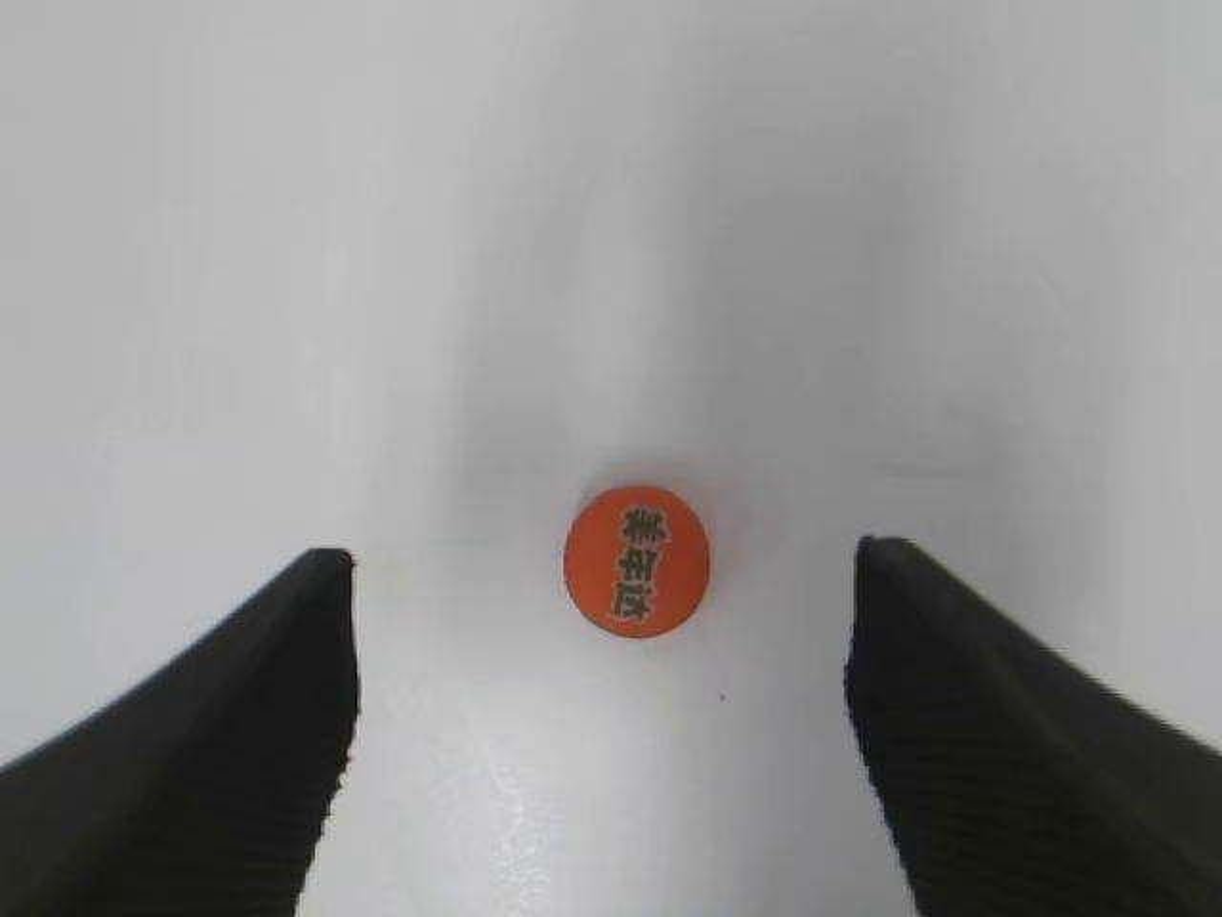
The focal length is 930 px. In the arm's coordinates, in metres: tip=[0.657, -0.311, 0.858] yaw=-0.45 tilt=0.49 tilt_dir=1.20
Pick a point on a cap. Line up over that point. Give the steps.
Cap: pixel (640, 558)
Spot straight below the gripper: (613, 581)
Offset right in the picture ≈ 0.006 m
Offset up in the picture ≈ 0.004 m
Picture right, in the arm's axes = (cos(yaw), sin(yaw)) = (cos(-0.45), sin(-0.45)) = (0.900, -0.435)
Picture up, in the arm's axes = (-sin(yaw), cos(yaw)) = (0.435, 0.900)
Move = offset right · picture right + offset up · picture up = 0.006 · (0.900, -0.435) + 0.004 · (0.435, 0.900) = (0.007, 0.001) m
New position = tip + move = (0.657, -0.311) + (0.007, 0.001) = (0.664, -0.310) m
Distance to move = √(0.007² + 0.001²) = 0.007 m
Already lined up (within 0.02 m)? 0.007 < 0.02, so yes
